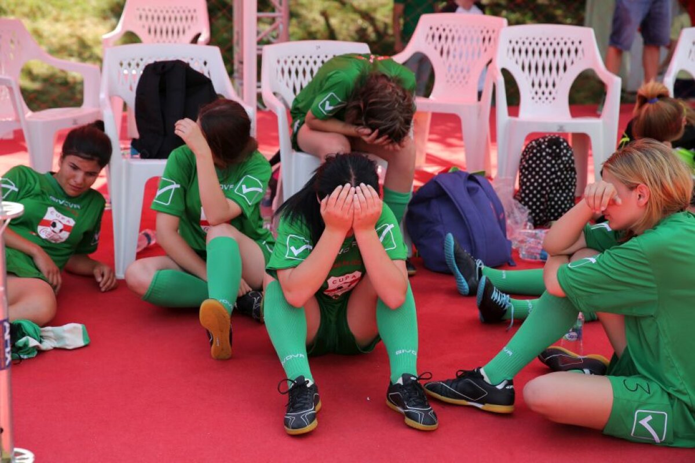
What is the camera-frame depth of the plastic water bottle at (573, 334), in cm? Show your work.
Edge pixels: (579, 312), (577, 355)
True size across the view ~ 13.6 cm
Size in the image = sqrt((579 - 577)**2 + (355 - 312)**2) = 43 px
Focal length ~ 860 px
Depth = focal length * true size / size in the image = 860 * 13.6 / 43 = 272.0 cm
